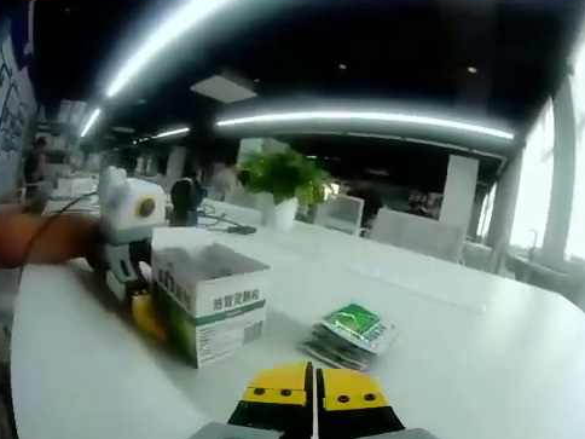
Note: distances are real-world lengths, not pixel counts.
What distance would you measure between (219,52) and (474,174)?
14.421ft

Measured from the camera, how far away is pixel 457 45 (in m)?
1.687

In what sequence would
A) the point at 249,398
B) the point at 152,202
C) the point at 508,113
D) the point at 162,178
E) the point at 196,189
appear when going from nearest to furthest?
the point at 249,398, the point at 152,202, the point at 196,189, the point at 508,113, the point at 162,178

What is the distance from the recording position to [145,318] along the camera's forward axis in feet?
0.611

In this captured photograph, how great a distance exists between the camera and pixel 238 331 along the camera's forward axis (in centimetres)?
19.2

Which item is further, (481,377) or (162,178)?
(162,178)

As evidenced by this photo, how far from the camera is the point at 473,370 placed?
18.3 cm

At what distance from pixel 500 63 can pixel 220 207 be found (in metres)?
2.931

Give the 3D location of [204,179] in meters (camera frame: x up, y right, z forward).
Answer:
(0.839, -1.822, 5.055)

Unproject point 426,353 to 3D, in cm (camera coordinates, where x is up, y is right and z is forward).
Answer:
(-14.6, 14.3, 22.3)

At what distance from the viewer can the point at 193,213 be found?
0.657m

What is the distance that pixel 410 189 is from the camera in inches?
163.82

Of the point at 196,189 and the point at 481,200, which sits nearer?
the point at 196,189

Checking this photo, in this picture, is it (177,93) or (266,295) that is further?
(177,93)

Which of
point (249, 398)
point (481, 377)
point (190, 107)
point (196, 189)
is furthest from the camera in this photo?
point (190, 107)

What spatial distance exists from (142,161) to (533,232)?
6719mm

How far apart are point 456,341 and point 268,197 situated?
2.747 ft

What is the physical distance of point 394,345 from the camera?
24.1 cm

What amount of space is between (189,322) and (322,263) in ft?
1.406

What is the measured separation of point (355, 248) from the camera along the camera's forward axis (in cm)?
82.5

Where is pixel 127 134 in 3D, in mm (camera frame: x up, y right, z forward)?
(1924, -3703, 4609)

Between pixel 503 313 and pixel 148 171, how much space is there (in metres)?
5.862

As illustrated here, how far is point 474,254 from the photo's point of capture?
7.535 feet
